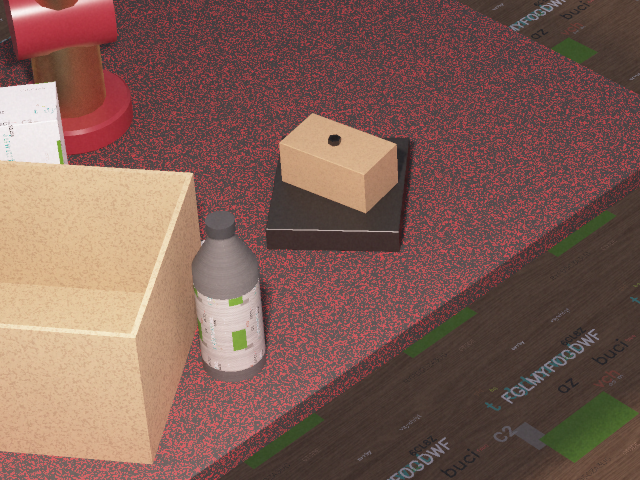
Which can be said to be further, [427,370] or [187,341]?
[427,370]

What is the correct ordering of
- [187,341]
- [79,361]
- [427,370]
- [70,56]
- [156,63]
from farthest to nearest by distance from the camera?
1. [427,370]
2. [156,63]
3. [70,56]
4. [187,341]
5. [79,361]

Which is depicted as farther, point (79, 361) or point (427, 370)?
point (427, 370)

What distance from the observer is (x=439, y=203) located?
8.715 feet

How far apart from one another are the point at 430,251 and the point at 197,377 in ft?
1.033

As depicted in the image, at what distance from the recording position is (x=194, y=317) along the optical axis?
2.499 m

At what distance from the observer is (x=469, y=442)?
3.495 m

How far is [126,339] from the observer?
7.388 ft

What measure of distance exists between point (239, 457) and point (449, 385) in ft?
4.073

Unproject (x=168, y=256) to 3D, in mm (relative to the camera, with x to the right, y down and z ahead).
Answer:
(-153, 17, 2361)

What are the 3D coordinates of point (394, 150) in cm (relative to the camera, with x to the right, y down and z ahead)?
(8.3, -10.0, 260.8)

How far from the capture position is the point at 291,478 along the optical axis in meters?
3.457

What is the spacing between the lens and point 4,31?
14.473ft

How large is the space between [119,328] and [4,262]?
15.6cm

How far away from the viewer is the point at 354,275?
2.567 m

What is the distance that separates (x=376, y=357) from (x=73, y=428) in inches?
13.42

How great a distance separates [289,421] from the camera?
2418 mm
